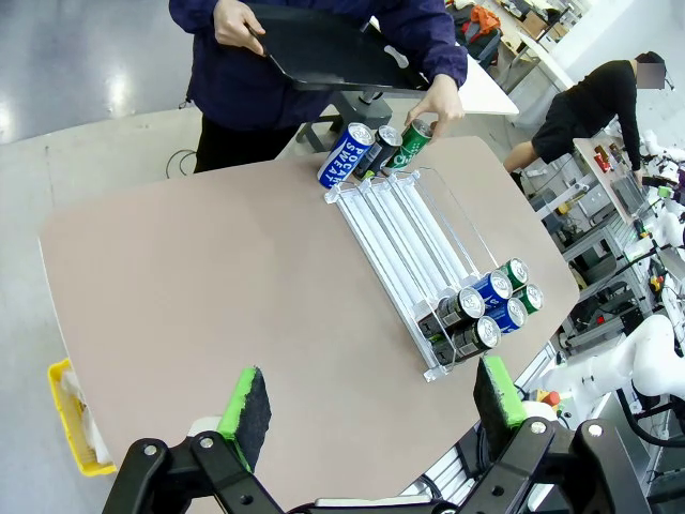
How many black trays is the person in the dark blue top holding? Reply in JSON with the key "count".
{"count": 1}
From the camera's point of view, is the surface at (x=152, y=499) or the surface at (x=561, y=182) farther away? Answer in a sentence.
From the camera's viewpoint, the farther of the surface at (x=561, y=182) and the surface at (x=152, y=499) is the surface at (x=561, y=182).
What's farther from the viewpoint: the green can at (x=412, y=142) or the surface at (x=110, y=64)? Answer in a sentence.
As for the green can at (x=412, y=142) and the surface at (x=110, y=64), the farther away is the surface at (x=110, y=64).
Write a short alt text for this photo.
A person stands at a table with drink cans and a wire rack, seen from above a pair of robot grippers.
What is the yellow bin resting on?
The floor
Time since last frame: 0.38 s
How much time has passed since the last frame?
0.38 s have passed since the last frame.
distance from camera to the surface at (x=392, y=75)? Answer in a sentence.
The camera is separated from the surface at (x=392, y=75) by 74.5 cm.
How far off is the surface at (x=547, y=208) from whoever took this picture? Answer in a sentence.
The surface at (x=547, y=208) sits 199.3 cm from the camera.
